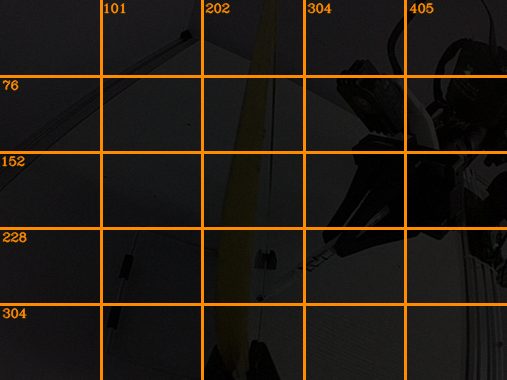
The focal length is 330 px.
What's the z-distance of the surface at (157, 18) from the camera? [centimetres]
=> Approx. 60.7 centimeters.
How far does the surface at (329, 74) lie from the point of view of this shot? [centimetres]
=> Approx. 71.7 centimeters.
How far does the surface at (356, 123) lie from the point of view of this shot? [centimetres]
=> Approx. 70.2 centimeters.
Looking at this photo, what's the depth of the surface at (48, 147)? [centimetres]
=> Approx. 40.6 centimeters.
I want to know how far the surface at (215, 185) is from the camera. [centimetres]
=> Approx. 46.1 centimeters.
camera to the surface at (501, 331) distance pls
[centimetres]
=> Approx. 44.1 centimeters.
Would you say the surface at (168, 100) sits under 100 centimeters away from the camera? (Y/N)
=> Y.
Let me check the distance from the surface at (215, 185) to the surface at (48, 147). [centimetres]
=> Approx. 25.2 centimeters.
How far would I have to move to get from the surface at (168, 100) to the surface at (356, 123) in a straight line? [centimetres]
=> Approx. 40.8 centimeters.
